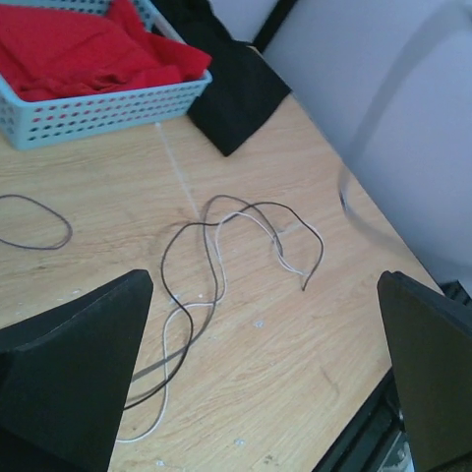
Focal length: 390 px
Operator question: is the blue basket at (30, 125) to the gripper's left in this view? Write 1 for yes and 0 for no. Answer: 1
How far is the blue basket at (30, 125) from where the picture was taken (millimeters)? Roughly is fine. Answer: Somewhere near 411 millimeters.
